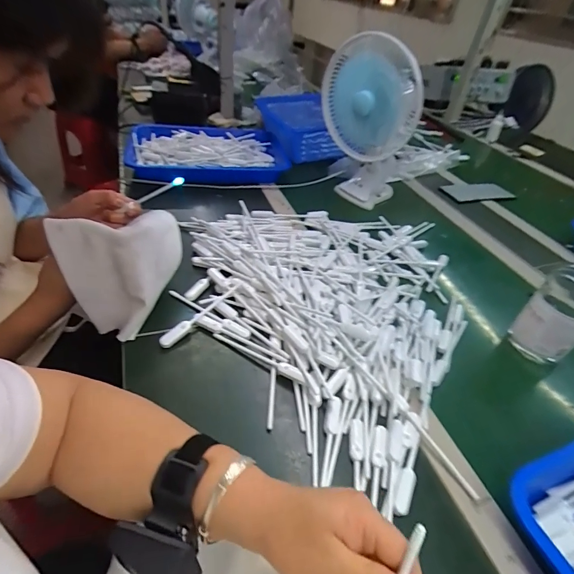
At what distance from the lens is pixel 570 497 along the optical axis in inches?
13.96

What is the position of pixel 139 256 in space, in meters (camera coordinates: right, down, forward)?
(-0.174, -0.036, 0.425)

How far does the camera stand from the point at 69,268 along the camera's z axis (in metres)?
0.419

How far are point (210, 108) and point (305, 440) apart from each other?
3.780 feet

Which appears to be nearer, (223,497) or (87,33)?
(223,497)

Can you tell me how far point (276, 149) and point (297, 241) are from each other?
19.25 inches

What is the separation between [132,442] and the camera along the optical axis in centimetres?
31.1

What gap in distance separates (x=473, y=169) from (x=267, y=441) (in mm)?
1380

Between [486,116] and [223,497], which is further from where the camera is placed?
[486,116]

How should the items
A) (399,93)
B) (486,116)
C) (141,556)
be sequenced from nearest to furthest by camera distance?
(141,556) < (399,93) < (486,116)

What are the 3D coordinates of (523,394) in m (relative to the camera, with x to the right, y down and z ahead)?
(0.353, 0.161, 0.535)

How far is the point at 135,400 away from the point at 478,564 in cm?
34.1

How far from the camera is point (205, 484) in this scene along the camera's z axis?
0.260 metres

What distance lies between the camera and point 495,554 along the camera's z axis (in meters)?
0.328

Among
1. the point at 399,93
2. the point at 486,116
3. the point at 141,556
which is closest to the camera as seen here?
the point at 141,556

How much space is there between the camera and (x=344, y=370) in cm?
44.0

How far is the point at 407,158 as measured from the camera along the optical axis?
1061 millimetres

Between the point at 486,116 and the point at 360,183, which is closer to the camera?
the point at 360,183

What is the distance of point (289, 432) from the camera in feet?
1.269

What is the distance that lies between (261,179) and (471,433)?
25.54 inches

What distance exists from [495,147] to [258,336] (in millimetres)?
1239

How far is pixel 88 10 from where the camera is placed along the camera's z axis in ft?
1.743

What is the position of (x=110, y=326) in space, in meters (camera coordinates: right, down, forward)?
(-0.230, 0.052, 0.469)
